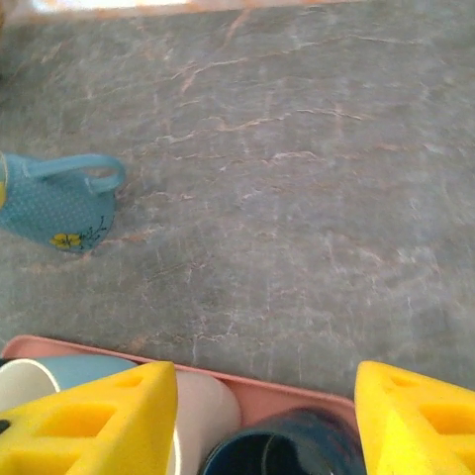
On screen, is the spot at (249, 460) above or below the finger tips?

below

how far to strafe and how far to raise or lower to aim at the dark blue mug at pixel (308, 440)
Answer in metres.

right: 0.022, then down: 0.110

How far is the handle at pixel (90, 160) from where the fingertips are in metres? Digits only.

0.307

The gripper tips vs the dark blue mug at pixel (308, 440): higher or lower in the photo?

higher

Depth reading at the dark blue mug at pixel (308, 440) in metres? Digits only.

0.198

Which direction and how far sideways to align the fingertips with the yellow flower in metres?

left: 0.190

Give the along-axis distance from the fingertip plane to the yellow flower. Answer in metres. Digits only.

0.255

